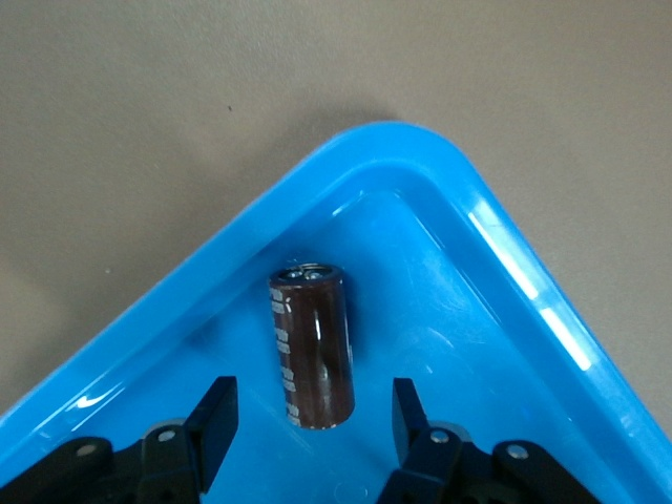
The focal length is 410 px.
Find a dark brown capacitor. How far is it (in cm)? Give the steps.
Pixel: (311, 348)
Endpoints: (304, 265), (322, 429)
Size in the image = sqrt((322 - 304)^2 + (429 - 265)^2) = 165 px
Actual size ≈ 6.5 cm
Depth = focal length * actual size / size in the image = 410 * 6.5 / 165 = 16.2 cm
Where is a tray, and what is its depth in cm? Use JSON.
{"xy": [387, 141], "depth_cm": 13.2}
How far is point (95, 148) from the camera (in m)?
0.167
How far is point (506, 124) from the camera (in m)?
0.162
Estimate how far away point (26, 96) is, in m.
0.162
